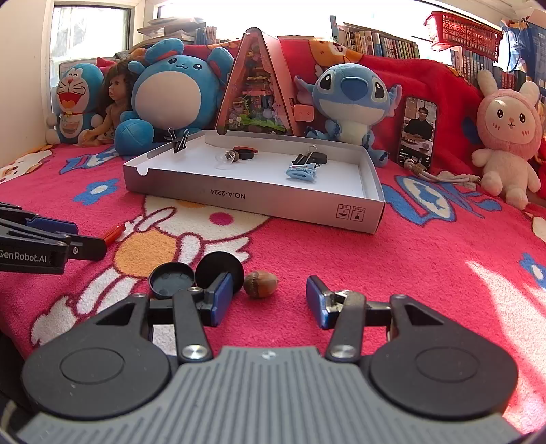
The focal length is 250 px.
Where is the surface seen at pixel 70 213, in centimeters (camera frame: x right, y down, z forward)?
(-24.1, -0.6, 23.7)

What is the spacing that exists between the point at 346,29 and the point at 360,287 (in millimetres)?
600

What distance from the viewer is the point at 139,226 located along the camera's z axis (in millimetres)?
224

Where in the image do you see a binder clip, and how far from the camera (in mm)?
[179,140], 377 mm

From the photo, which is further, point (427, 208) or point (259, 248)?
point (427, 208)

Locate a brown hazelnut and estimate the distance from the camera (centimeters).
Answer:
(260, 283), 16.1 centimeters

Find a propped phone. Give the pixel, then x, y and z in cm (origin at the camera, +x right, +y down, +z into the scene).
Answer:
(418, 132), at (30.8, -17.9, 44.1)

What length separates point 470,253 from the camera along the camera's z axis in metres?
0.20

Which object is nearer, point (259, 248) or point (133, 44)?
point (259, 248)

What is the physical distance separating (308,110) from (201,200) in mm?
308

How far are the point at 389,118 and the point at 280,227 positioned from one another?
400 mm

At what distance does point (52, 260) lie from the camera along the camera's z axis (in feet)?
0.37

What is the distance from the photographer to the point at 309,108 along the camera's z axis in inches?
17.91

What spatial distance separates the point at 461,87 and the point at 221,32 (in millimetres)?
584

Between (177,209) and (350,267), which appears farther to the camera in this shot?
(177,209)

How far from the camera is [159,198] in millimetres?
275

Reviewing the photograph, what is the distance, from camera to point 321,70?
48.1 cm

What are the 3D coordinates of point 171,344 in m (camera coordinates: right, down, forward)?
(-0.056, 0.072, 0.126)

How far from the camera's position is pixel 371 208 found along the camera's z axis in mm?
219

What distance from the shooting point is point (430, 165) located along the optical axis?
17.11 inches
